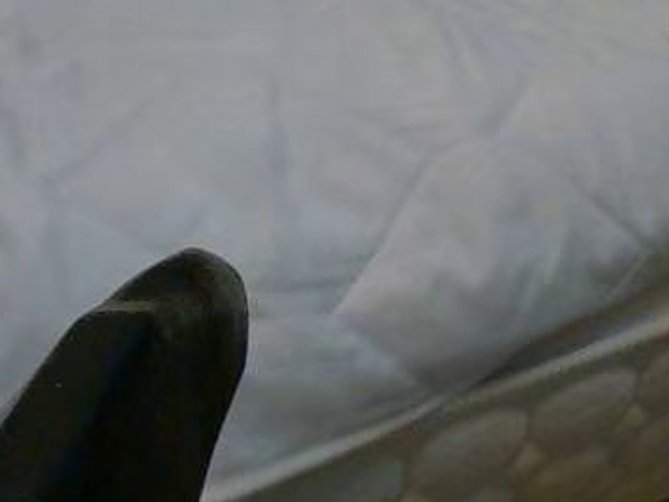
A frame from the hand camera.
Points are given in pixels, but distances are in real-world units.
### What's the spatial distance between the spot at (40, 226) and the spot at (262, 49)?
14.7 cm

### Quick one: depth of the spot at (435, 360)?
33.2 cm

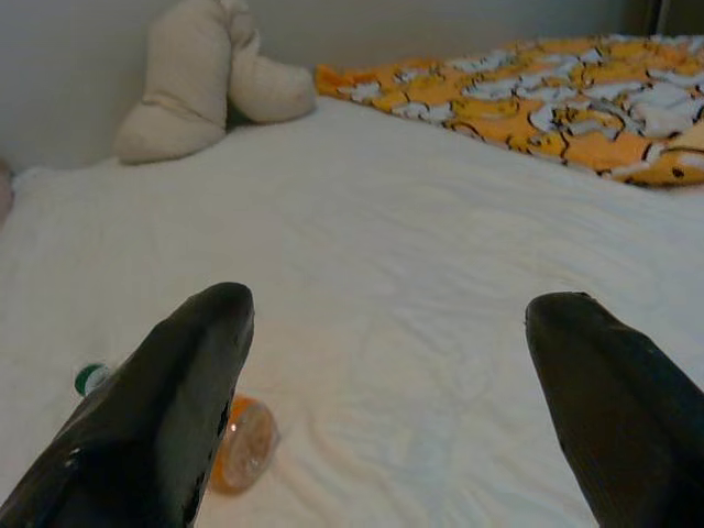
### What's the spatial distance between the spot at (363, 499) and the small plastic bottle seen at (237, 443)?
9.2 cm

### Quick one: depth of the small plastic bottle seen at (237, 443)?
30.6 cm

